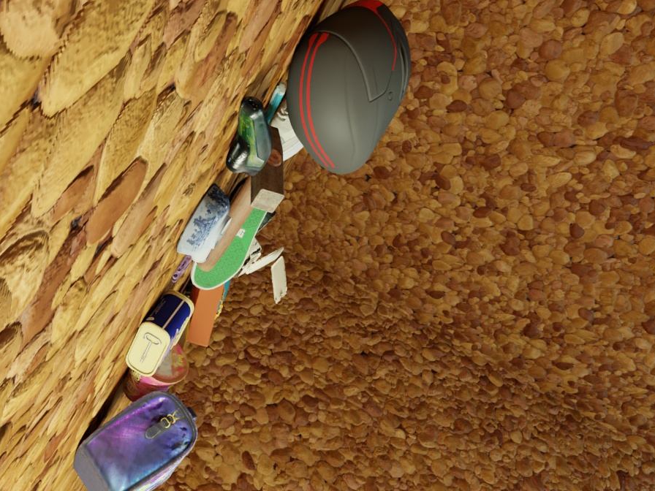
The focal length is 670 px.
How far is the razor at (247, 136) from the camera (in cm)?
84.9
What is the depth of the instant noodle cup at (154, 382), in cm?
120.2
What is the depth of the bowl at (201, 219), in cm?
96.3
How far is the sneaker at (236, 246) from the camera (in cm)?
124.2
